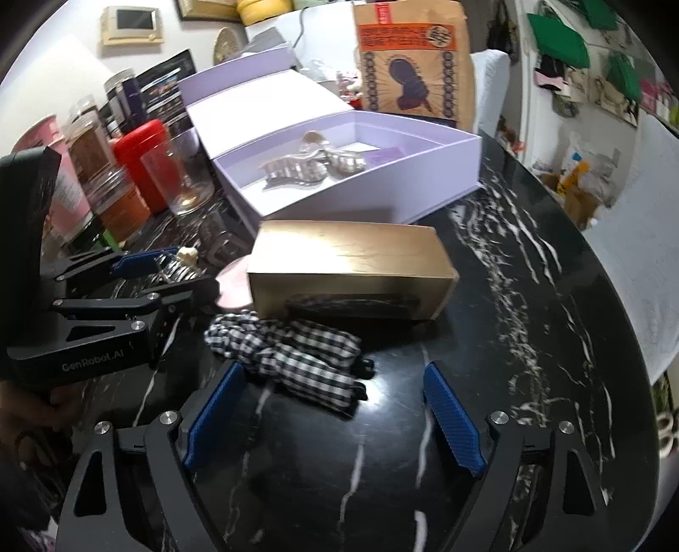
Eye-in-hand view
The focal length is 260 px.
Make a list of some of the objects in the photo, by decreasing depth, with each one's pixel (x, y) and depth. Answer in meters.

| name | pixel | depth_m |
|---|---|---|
| lavender gift box | [249, 112] | 0.318 |
| clear plastic cup | [177, 166] | 0.266 |
| red jar | [138, 138] | 0.265 |
| pink round object | [235, 295] | 0.157 |
| black white gingham bow | [313, 360] | 0.119 |
| gold box | [361, 269] | 0.118 |

